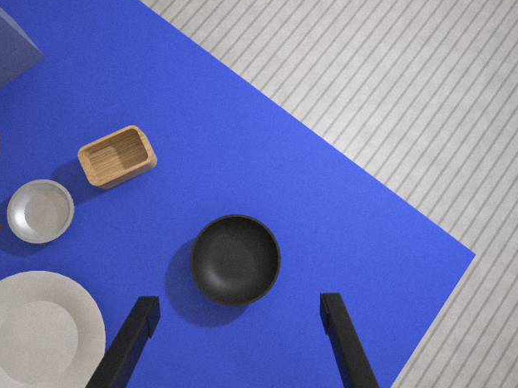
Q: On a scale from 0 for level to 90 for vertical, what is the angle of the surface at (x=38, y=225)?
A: 0°
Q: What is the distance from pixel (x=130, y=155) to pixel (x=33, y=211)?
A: 13 cm
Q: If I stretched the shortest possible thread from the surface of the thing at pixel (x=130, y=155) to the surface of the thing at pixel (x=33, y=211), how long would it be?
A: 3 cm
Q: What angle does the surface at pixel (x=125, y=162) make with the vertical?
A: 90°
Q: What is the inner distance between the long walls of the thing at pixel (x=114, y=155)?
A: 4 cm
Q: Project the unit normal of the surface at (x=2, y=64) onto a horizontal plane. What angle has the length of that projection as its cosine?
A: 0°
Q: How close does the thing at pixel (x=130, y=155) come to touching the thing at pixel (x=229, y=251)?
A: 10 cm
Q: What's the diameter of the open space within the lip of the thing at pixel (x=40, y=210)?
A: 7 cm
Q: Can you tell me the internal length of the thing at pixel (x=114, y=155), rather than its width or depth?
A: 7 cm
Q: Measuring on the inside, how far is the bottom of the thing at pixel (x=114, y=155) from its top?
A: 2 cm
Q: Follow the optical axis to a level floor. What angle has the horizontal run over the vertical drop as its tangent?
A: 8°
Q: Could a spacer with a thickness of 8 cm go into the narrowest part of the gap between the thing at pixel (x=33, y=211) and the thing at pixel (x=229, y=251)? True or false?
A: true
